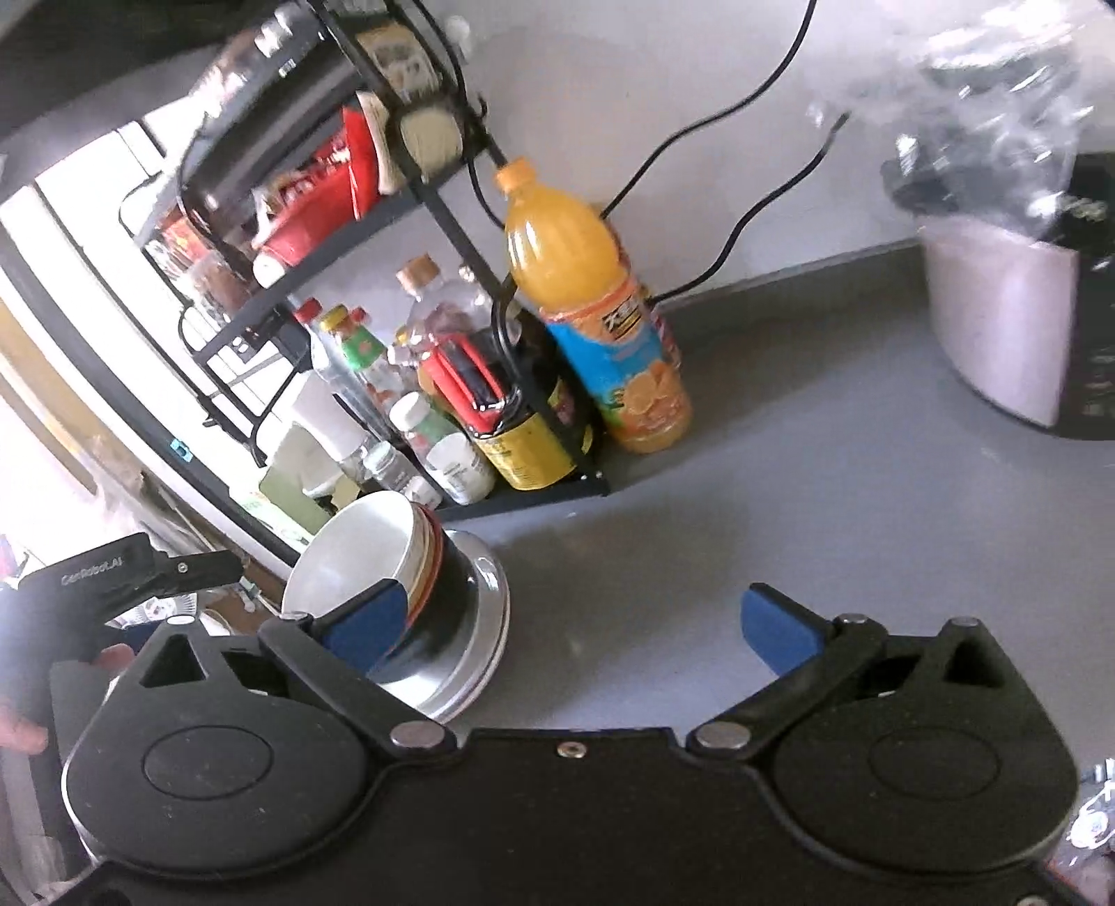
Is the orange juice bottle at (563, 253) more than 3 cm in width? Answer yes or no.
yes
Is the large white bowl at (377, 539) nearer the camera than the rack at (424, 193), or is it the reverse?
The rack is in front.
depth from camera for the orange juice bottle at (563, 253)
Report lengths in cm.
Approximately 37.2 cm.
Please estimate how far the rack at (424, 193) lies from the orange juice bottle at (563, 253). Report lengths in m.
Close to 0.119 m.
